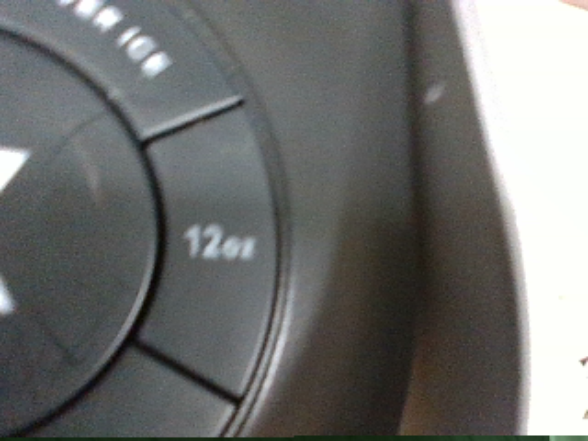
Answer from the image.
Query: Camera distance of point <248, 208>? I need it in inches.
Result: 2.5 in.
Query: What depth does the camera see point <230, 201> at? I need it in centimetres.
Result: 6.2 cm.
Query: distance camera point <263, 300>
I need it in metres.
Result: 0.062 m.
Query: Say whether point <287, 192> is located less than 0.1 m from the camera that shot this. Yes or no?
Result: Yes.
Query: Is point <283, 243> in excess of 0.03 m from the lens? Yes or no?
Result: Yes.
